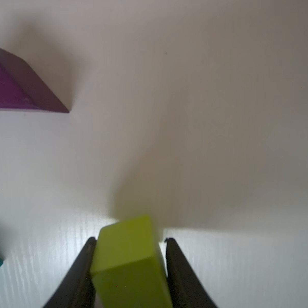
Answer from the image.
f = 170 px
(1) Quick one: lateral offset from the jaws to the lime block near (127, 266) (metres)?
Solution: left 0.001
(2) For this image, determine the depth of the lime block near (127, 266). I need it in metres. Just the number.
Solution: 0.069
